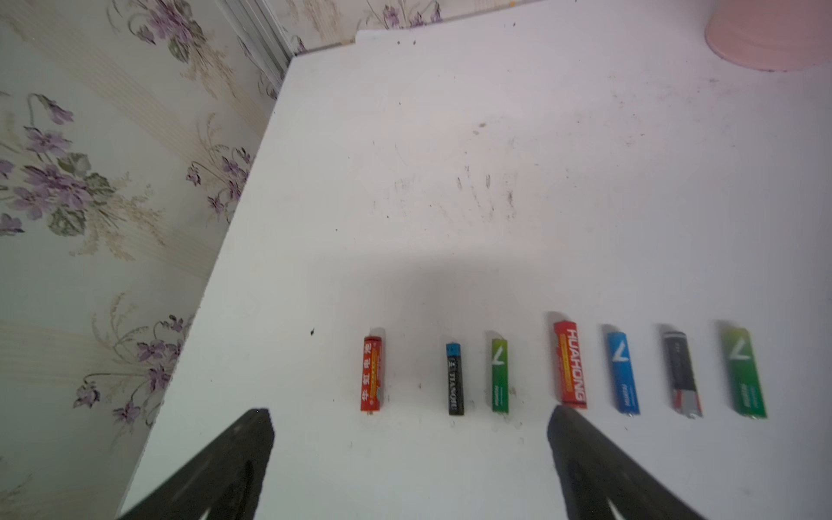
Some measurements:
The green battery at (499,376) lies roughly 4 inches from the fingertips.
